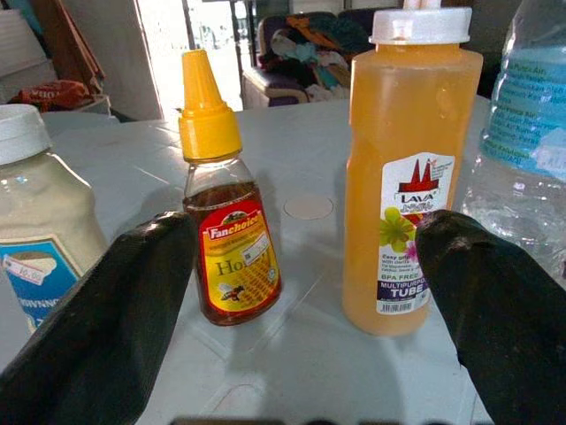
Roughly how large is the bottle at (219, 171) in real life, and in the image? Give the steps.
Physical span ≈ 16.3 cm
Endpoints: (199, 49), (245, 321)
Span in the image = √((245 - 199)² + (321 - 49)²) = 276 px
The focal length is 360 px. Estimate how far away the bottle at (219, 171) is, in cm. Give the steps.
Depth = focal length · physical span / span in the image = 360 · 16.3 / 276 = 21.3 cm
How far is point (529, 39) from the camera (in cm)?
17.7
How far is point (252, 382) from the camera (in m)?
0.20
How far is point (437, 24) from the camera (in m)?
0.14
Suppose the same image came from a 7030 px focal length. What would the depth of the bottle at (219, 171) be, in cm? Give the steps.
Depth = focal length · physical span / span in the image = 7030 · 16.3 / 276 = 415.2 cm
